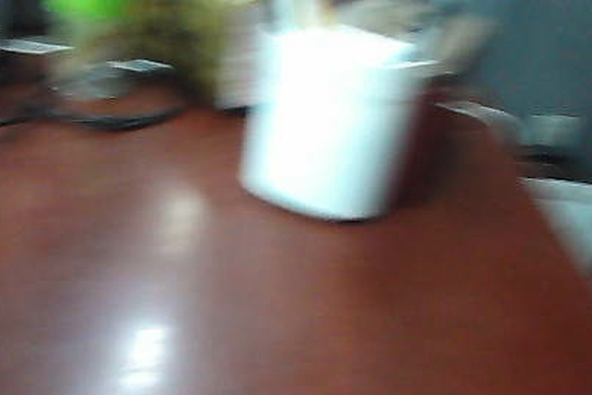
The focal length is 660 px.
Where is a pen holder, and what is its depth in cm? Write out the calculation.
Position in the image: (328, 129)
Edges: (306, 214), (356, 29)
Apparent size = sqrt((356 - 306)**2 + (214 - 29)**2) = 192 px
True size ~ 11.1 cm
Depth = focal length * true size / apparent size = 660 * 11.1 / 192 = 38.2 cm
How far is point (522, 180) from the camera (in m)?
0.485
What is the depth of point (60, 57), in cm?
48.6
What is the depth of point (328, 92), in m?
0.360
